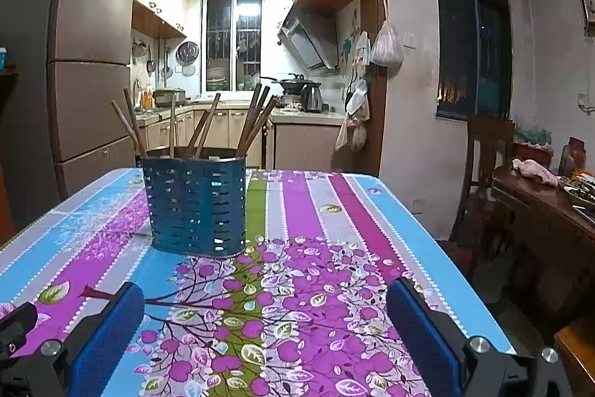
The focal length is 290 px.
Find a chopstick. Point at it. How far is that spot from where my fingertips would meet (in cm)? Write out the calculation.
Where the fingertips would meet: at (268, 284), depth: about 12.9 cm
Chopstick: at (244, 146), depth: about 36.7 cm
Forward = object depth - fingertip depth = 36.7 - 12.9 = 23.8 cm
Right of the fingertips: about -2.9 cm
Down from the fingertips: about -10.8 cm
Total distance = sqrt(forward^2 + right^2 + down^2) = sqrt(23.8^2 + (-2.9)^2 + (-10.8)^2) = 26.3 cm
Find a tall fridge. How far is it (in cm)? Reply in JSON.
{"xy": [57, 4], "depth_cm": 60.8}
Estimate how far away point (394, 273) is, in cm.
36.7
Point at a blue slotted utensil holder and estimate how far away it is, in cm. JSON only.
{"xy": [196, 199], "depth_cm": 37.2}
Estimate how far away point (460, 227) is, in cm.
164.4
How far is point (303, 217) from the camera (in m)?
0.53
